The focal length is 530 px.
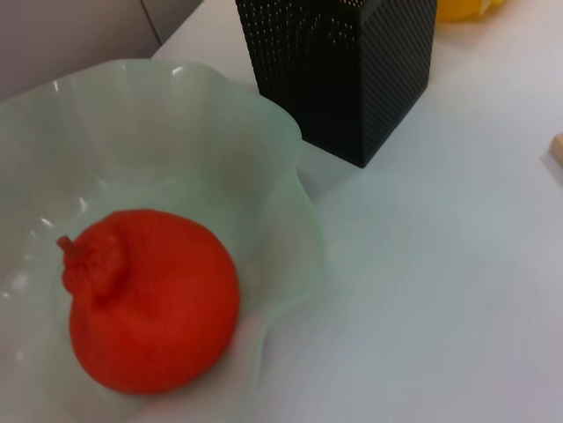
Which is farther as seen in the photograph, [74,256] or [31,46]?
[31,46]

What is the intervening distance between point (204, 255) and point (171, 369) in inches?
2.01

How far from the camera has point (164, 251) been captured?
0.236m

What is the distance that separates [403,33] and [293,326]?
14.9cm

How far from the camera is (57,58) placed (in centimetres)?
35.3

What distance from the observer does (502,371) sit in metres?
0.236

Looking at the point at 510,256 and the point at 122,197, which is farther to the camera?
the point at 122,197

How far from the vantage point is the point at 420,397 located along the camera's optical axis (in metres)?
0.237

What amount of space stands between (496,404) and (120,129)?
0.774 feet

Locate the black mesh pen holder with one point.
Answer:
(352,71)

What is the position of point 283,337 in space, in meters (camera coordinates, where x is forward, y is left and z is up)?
(0.261, -0.004, -0.060)

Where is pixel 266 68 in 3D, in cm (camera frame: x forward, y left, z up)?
(28.1, 0.4, 7.6)

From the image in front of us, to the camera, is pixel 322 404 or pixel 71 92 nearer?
pixel 322 404

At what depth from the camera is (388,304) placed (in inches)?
10.25

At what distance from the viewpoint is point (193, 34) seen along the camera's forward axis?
0.381 m

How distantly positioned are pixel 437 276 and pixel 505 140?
9.0 centimetres

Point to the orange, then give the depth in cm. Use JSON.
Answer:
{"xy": [150, 304], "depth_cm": 22.1}

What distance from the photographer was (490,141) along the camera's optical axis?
29.6cm

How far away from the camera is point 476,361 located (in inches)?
9.46
